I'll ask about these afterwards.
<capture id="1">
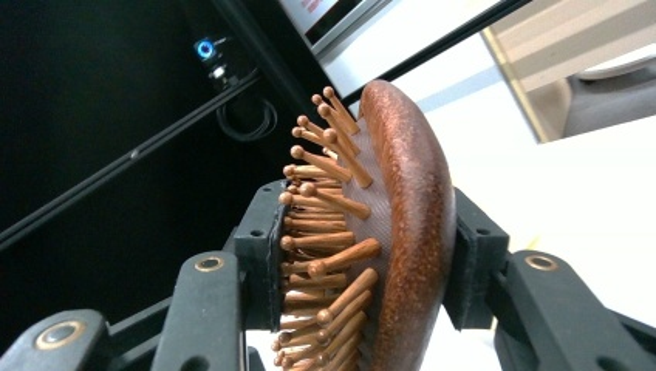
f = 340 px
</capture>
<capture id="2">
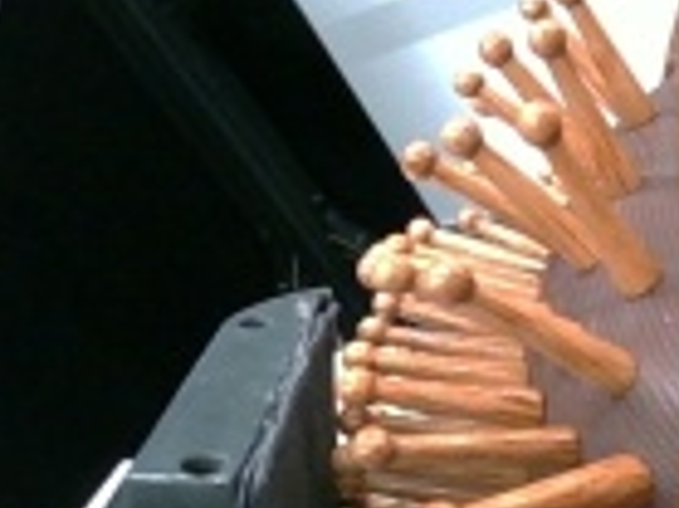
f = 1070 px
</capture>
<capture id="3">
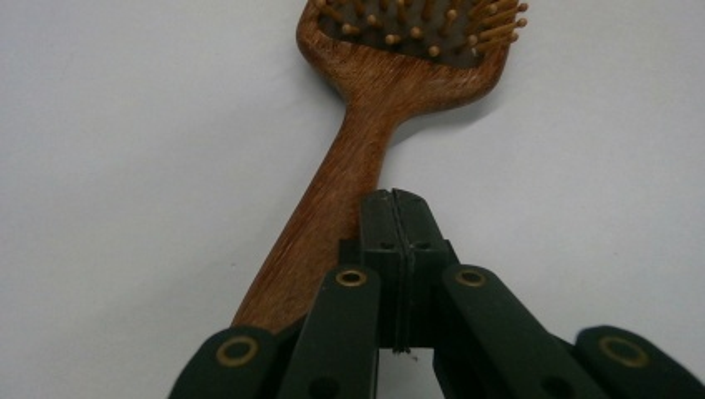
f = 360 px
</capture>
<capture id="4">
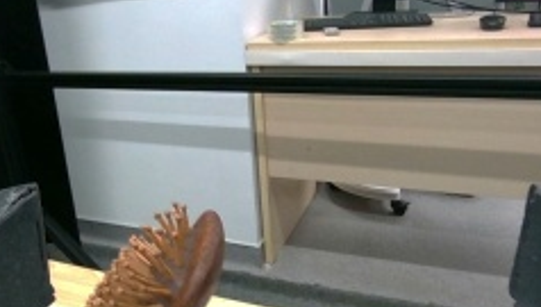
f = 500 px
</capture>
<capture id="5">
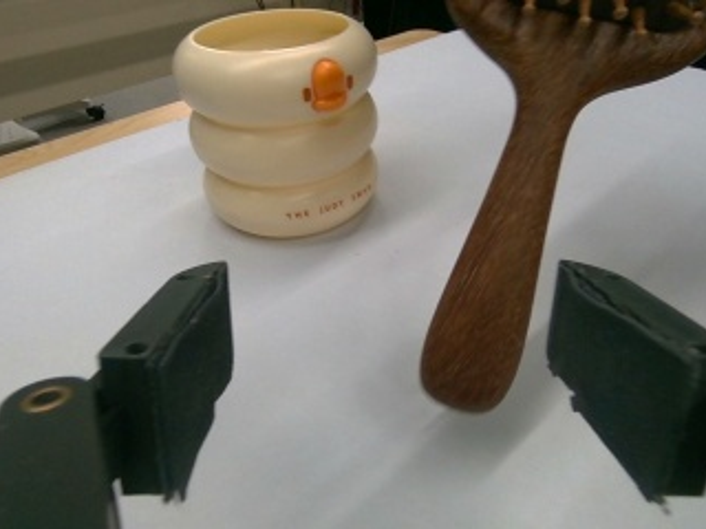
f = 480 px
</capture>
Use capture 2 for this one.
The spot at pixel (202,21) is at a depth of 57 inches.
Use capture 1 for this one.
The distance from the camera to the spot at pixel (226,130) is 58 inches.
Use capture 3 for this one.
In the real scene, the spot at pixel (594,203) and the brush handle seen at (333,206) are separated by 4 inches, point to point.
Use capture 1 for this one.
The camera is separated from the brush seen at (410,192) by 3 inches.
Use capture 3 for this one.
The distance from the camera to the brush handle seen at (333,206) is 4 inches.
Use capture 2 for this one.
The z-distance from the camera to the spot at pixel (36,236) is 58 inches.
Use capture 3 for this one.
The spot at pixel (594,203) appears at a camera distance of 5 inches.
